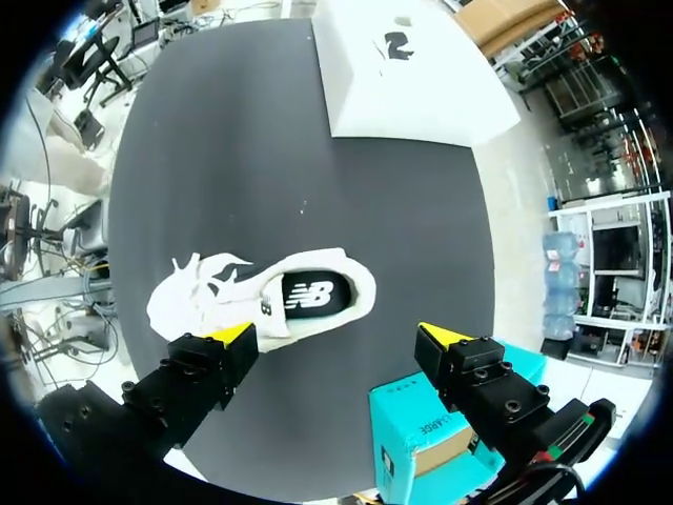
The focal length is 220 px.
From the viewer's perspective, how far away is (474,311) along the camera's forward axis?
356 millimetres

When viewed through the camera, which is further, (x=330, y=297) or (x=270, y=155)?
(x=270, y=155)

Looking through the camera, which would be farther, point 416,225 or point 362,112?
point 416,225

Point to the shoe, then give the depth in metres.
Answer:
(264,300), 0.182 metres

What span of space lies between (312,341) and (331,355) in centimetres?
3.6

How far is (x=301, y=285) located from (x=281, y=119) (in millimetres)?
249

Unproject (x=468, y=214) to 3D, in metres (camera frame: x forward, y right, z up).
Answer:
(0.361, 0.241, 0.063)

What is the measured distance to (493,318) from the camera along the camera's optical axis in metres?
0.369

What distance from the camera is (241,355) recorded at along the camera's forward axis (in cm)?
9.2

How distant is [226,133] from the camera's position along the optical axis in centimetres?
27.6

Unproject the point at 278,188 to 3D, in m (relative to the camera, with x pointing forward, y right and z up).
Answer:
(0.290, -0.083, 0.081)

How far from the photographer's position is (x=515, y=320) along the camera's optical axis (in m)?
0.388

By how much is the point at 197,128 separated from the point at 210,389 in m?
0.364

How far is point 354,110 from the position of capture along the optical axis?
0.240 m

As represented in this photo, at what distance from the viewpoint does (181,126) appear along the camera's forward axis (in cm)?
25.8

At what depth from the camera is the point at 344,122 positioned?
269 mm

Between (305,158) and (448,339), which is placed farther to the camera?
(305,158)

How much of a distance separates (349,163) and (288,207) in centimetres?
11.2
